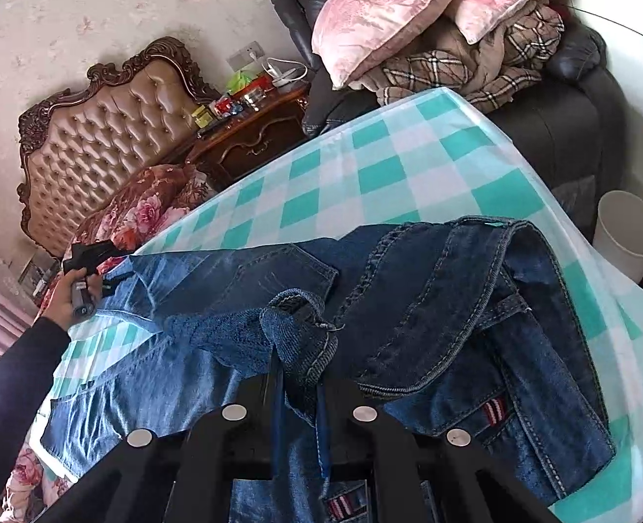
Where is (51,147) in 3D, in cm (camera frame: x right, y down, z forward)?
(-170.8, -79.1, 128.7)

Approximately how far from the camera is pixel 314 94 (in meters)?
0.783

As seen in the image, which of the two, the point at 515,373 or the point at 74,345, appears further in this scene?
the point at 74,345

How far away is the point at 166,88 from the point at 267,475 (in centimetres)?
163.5

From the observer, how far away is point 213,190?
1.244 meters

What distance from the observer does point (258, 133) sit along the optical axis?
108.0 centimetres

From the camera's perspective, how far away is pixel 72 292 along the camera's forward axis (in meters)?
0.426

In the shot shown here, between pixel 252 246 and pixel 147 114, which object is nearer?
pixel 252 246

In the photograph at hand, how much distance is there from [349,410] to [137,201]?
1.437m

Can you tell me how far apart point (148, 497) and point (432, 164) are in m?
0.359

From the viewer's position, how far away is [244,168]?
117.2cm

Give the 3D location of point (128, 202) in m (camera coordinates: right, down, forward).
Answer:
(-0.943, -0.308, 1.270)

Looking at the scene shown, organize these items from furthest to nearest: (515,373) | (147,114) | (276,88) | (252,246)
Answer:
(147,114)
(276,88)
(252,246)
(515,373)

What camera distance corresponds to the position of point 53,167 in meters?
1.392

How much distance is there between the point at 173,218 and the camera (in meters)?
1.093

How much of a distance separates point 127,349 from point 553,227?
0.603 metres

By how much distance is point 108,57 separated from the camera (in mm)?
1063

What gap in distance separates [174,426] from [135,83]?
159.9 cm

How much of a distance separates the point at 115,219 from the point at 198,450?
163.9cm

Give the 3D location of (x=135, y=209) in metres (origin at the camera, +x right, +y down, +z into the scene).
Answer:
(-0.804, -0.241, 1.140)

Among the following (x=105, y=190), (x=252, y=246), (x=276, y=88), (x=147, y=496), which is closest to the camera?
(x=147, y=496)

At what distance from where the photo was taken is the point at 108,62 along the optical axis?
42.74 inches

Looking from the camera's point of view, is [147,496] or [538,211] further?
[538,211]
